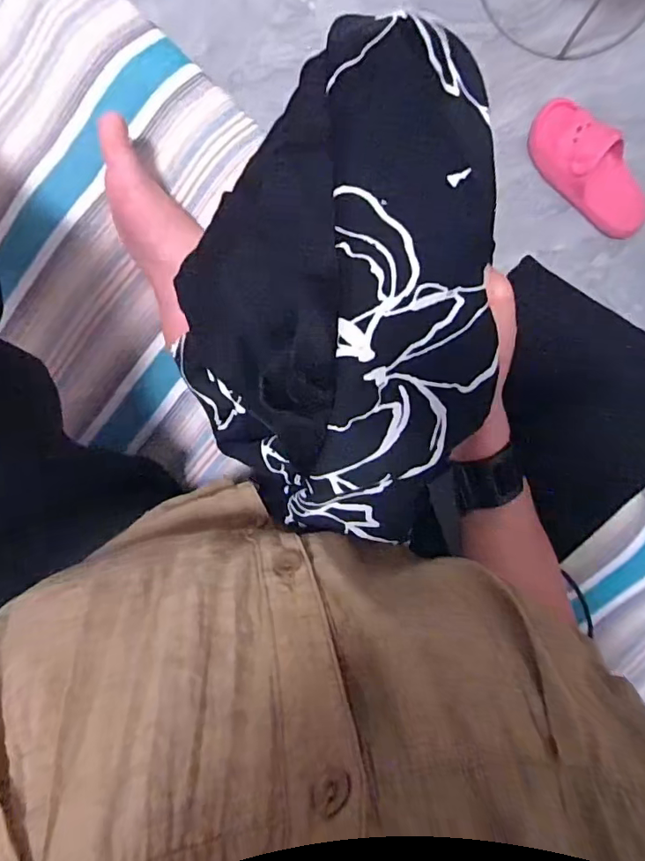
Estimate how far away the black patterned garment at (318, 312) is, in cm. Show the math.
Opposite edges: (355, 13), (355, 537)
True span: about 26.9 cm
Span in the image = 537 - 13 = 524 px
Focal length: about 510 px
Distance = focal length * true span / span in the image = 510 * 26.9 / 524 = 26.2 cm
